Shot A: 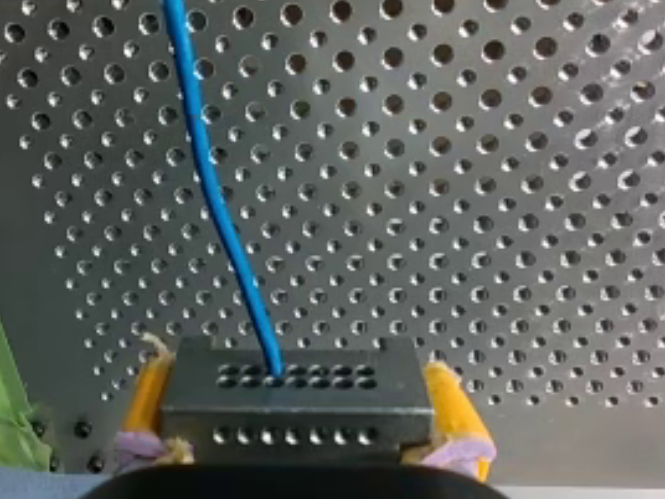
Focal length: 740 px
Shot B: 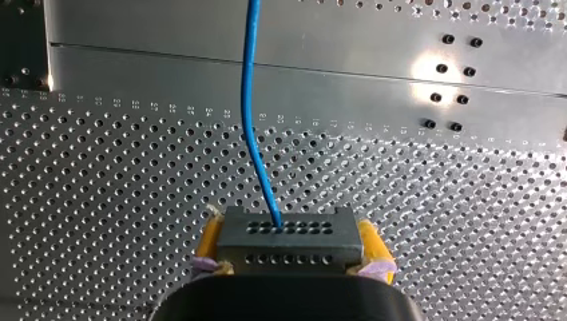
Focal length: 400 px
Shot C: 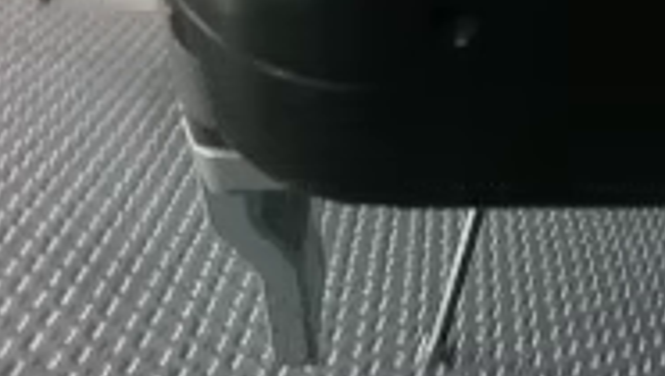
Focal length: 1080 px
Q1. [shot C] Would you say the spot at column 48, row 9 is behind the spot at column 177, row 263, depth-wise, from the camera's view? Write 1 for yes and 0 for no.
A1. 1

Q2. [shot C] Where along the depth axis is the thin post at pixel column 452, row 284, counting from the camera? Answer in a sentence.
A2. The distance from the camera to the thin post at pixel column 452, row 284 is 497 mm.

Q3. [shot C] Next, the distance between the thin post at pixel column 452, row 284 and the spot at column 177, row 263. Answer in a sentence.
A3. The straight-line distance between the thin post at pixel column 452, row 284 and the spot at column 177, row 263 is 137 mm.

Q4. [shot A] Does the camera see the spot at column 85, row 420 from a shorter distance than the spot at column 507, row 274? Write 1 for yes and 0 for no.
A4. 0

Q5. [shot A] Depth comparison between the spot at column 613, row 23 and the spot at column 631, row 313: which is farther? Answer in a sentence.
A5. In terms of distance to the camera, between the spot at column 613, row 23 and the spot at column 631, row 313 the larger belongs to the spot at column 631, row 313.

